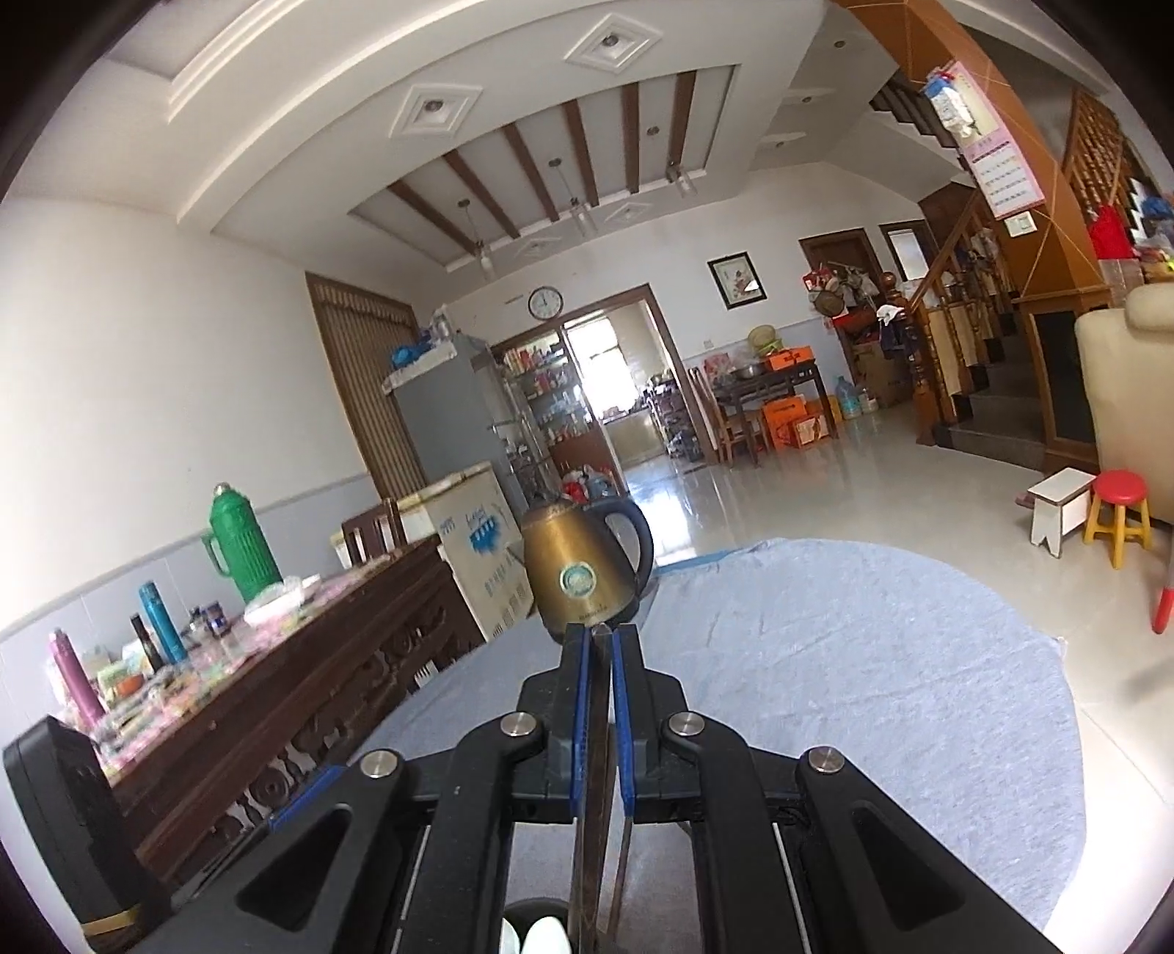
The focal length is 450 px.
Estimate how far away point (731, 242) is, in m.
3.875
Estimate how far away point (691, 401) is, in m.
4.366
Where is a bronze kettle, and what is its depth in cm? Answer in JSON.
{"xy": [580, 574], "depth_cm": 63.4}
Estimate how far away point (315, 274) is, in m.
2.217
